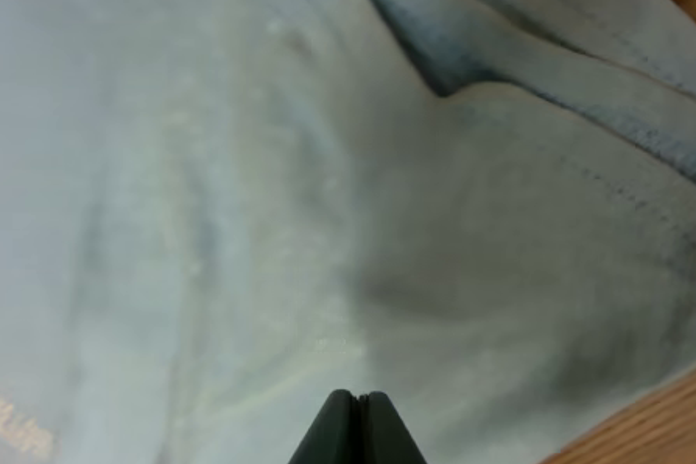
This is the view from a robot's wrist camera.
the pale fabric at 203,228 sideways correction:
left 2 inches
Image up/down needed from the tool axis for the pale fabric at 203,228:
up
